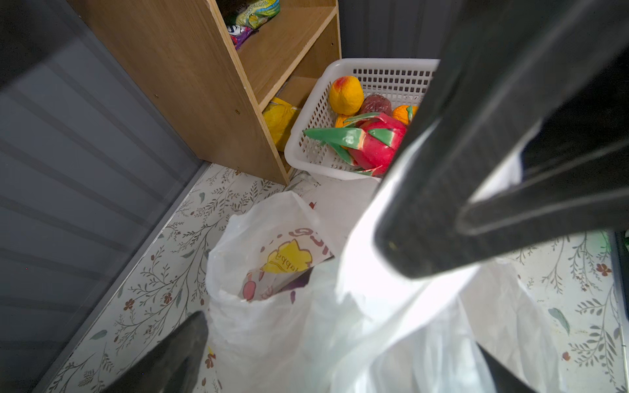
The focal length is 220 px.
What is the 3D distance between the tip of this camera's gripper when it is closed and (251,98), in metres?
0.283

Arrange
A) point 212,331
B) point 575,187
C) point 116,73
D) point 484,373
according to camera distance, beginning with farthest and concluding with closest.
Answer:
point 116,73
point 212,331
point 484,373
point 575,187

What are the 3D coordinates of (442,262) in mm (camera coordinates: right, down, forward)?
(26, 13, 45)

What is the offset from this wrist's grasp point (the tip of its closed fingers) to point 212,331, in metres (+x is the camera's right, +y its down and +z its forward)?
(-0.059, 0.023, 0.036)

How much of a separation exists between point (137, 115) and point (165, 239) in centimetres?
22.8

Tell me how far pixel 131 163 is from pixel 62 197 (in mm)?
107

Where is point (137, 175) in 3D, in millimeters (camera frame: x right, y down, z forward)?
(-351, -39, 436)

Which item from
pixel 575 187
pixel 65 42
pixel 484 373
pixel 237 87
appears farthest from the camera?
pixel 65 42

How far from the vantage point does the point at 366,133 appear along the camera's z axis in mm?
352

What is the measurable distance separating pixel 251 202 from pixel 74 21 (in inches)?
13.87

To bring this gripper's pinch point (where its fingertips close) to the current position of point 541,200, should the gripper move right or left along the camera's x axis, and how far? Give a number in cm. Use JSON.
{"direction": "right", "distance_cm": 4.4}

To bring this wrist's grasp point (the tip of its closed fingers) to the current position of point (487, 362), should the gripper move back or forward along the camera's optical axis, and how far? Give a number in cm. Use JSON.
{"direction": "back", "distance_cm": 2.8}

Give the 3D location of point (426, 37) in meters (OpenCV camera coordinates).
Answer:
(0.239, -0.320, 0.472)

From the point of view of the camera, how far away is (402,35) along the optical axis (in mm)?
487

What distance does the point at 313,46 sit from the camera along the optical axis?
53.0 cm

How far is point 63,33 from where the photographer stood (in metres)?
0.308

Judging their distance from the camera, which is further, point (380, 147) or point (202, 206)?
point (202, 206)

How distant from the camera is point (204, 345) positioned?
3.72 inches

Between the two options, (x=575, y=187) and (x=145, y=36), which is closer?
(x=575, y=187)

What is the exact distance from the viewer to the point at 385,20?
47.9 cm

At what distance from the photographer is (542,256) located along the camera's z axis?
0.310 meters

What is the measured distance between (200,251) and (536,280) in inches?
20.96

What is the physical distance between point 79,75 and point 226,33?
27.3 cm

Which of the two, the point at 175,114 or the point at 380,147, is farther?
the point at 175,114

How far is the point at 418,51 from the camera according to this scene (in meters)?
0.500

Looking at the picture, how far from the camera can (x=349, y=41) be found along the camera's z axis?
0.543 meters

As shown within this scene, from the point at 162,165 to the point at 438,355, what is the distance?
55.8cm
